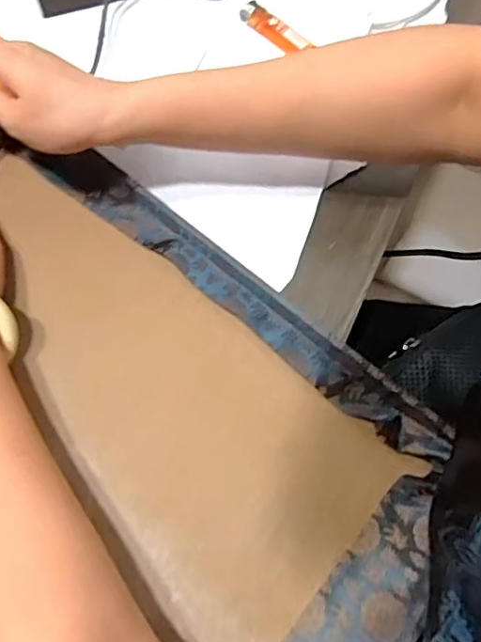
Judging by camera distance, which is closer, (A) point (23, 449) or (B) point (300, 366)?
(A) point (23, 449)

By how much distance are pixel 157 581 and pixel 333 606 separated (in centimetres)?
10.2

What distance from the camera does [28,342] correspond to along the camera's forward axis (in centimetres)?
36.9

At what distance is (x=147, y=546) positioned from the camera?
1.099ft

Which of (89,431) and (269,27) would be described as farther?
(269,27)

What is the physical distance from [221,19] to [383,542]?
466 mm

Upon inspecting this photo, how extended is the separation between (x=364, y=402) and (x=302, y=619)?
0.131m

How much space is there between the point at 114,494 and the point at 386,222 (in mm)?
279

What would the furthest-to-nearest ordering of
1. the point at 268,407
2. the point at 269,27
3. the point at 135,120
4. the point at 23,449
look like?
the point at 269,27 → the point at 268,407 → the point at 135,120 → the point at 23,449

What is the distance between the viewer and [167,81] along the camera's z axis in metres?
0.325

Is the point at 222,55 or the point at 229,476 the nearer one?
the point at 229,476

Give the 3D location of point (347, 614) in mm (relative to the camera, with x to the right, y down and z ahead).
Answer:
(58, 163, 327)

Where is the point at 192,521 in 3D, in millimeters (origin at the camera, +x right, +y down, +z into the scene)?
(-32, 123, 345)

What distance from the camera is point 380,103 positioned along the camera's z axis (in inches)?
12.77

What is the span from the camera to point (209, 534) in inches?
13.52

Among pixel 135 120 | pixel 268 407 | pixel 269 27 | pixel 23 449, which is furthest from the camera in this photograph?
pixel 269 27

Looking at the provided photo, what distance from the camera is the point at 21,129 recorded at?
32.7 centimetres

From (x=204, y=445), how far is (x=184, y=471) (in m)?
0.021

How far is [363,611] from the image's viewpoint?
32.6 cm

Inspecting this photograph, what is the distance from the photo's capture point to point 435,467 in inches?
13.75

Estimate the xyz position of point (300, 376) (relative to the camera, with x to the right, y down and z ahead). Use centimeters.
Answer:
(3.9, 3.6, 37.2)

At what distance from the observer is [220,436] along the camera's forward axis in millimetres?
363

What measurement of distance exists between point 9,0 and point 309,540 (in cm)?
53.6
